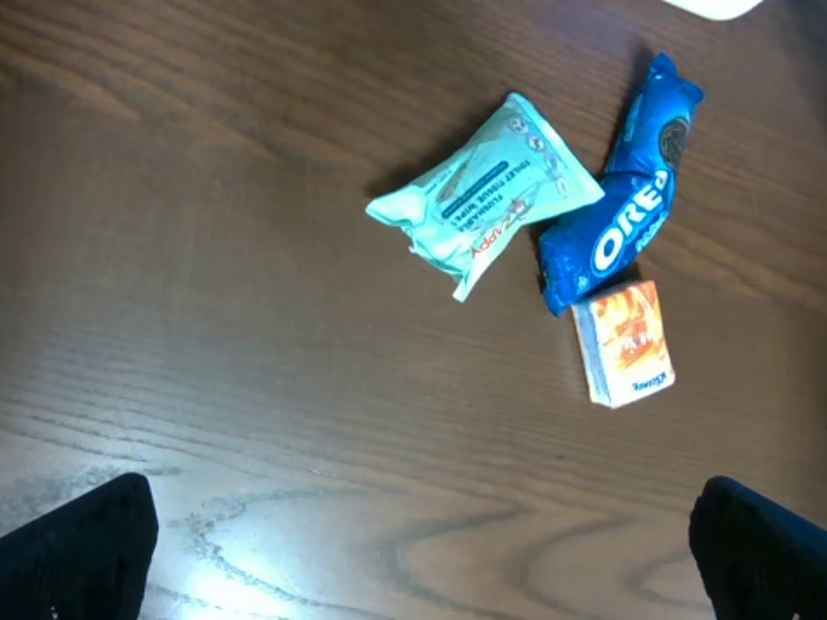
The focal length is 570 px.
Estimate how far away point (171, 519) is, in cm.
31.4
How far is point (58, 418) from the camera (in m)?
0.295
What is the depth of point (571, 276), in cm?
35.0
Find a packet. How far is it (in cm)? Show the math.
Pixel: (514, 178)
Edges: (416, 253), (562, 140)
Size in the image = √((562 - 416)² + (253 - 140)²) = 185 px
Real size ≈ 11.3 cm
Depth = focal length × real size / size in the image = 570 × 11.3 / 185 = 34.8 cm
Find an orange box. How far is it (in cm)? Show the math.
Pixel: (618, 323)
Edges: (611, 290), (635, 399)
Size in the image = √((635 - 611)² + (399 - 290)²) = 112 px
Real size ≈ 7.3 cm
Depth = focal length × real size / size in the image = 570 × 7.3 / 112 = 37.2 cm
